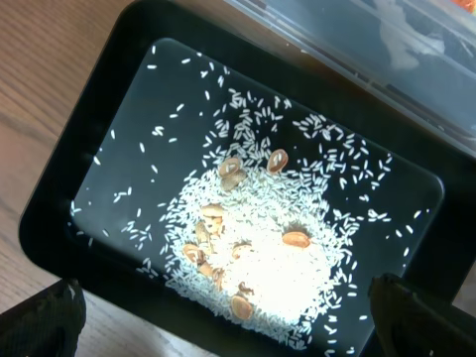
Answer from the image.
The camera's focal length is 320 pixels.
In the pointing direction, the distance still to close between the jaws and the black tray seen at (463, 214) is 5 in.
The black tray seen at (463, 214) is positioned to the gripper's right.
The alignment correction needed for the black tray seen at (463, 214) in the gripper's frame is 7 in to the right and 2 in down.
